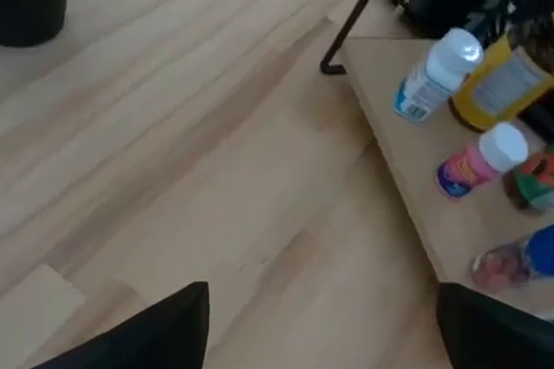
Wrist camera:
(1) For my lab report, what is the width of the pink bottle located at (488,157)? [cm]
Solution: 3.6 cm
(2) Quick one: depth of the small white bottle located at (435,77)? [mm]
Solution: 373 mm
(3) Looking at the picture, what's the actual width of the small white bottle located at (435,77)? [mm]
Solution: 41 mm
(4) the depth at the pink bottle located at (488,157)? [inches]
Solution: 13.7 in
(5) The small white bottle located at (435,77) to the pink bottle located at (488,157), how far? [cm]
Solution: 8.9 cm
